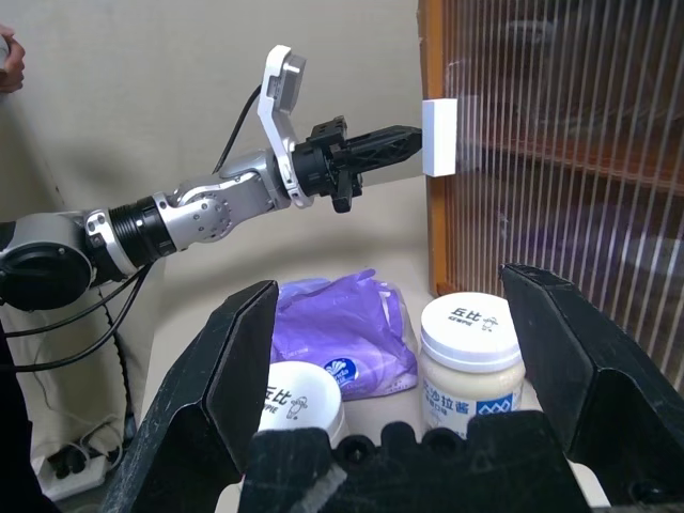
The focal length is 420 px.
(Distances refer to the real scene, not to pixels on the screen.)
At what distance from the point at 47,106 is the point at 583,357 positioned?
3.415 feet

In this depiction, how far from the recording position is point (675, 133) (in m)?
0.180

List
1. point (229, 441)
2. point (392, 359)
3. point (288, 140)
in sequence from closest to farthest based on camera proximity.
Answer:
point (229, 441) < point (392, 359) < point (288, 140)

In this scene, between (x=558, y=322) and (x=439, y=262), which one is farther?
(x=439, y=262)

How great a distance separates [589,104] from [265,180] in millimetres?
247

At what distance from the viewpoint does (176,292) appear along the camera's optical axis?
434 millimetres

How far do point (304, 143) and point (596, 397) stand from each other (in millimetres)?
323

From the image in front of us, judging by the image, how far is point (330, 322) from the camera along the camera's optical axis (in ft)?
0.921

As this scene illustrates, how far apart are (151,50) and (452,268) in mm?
814

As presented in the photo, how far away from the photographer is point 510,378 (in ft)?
0.648

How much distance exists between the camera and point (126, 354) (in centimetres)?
116.8

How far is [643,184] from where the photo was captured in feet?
0.644

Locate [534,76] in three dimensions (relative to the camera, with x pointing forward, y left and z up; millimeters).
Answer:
(244, -118, 106)

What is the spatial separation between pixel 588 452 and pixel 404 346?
0.212 m

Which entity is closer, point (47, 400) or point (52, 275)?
point (52, 275)

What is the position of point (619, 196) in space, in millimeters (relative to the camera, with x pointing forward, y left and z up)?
(209, -144, 30)

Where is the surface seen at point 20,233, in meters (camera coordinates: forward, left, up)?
(0.302, 0.230, 0.016)

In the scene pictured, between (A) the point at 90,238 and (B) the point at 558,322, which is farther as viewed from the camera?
(A) the point at 90,238

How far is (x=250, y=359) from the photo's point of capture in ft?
0.280

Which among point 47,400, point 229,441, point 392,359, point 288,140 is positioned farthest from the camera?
point 47,400

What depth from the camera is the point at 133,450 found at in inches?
2.41

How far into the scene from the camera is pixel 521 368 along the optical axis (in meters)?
0.201
